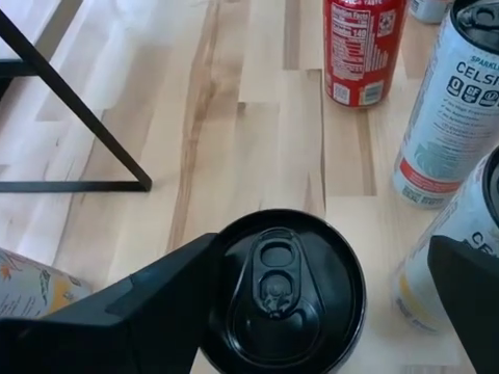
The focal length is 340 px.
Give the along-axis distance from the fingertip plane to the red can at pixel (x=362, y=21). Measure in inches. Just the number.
7.0
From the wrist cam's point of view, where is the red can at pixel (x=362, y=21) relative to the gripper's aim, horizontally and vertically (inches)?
1.5 right, 3.5 up
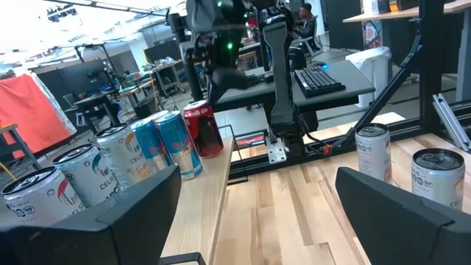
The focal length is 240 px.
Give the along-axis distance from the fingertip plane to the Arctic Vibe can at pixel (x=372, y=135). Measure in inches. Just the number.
11.9
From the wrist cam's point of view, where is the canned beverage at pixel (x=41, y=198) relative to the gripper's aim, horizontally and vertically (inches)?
9.0 left, 3.9 down
